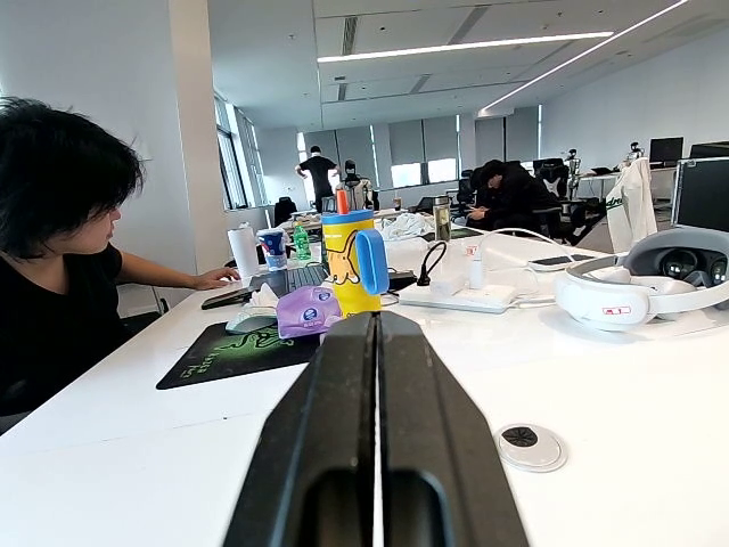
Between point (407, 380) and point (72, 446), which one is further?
point (72, 446)

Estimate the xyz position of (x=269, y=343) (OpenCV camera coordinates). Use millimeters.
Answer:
(-187, 82, 626)

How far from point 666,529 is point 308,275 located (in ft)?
3.317

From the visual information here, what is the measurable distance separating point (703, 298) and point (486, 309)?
0.287 m

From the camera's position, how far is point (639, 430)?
0.307 meters

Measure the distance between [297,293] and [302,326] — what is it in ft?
0.217

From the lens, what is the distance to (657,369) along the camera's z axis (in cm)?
38.9

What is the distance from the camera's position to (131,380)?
55.3cm

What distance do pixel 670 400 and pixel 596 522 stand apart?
18.3 centimetres

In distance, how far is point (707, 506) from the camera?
229 mm

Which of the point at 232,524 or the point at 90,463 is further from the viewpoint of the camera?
the point at 90,463

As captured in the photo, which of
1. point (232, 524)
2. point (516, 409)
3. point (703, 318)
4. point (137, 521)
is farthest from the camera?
point (703, 318)

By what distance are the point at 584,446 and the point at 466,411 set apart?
309mm

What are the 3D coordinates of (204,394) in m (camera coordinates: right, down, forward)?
(-0.231, 0.133, 0.477)

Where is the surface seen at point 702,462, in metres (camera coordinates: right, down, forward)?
(0.257, 0.127, 0.264)

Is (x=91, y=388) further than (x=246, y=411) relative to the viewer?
Yes

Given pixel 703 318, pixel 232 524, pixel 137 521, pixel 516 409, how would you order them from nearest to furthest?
pixel 232 524, pixel 137 521, pixel 516 409, pixel 703 318

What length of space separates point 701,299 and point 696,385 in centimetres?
15.7

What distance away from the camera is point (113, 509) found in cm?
29.9

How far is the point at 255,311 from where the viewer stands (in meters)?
0.710

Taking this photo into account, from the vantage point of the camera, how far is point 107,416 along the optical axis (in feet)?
1.487

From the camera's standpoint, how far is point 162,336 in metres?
0.747

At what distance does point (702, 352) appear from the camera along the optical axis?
40.9 cm
